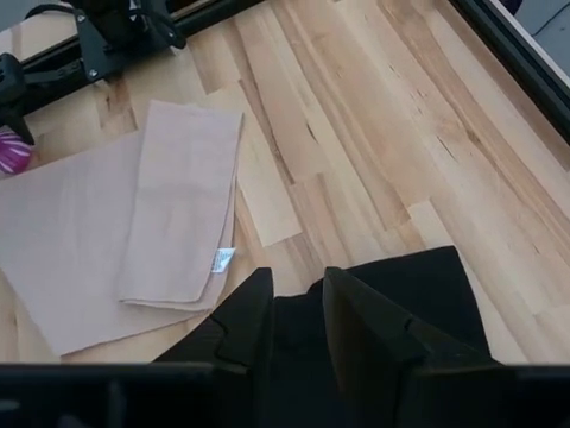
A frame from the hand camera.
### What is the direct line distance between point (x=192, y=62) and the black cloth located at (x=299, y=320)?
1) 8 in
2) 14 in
2

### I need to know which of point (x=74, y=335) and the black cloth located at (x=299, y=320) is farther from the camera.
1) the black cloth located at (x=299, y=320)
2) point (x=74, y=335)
2

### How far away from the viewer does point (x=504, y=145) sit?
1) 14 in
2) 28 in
1

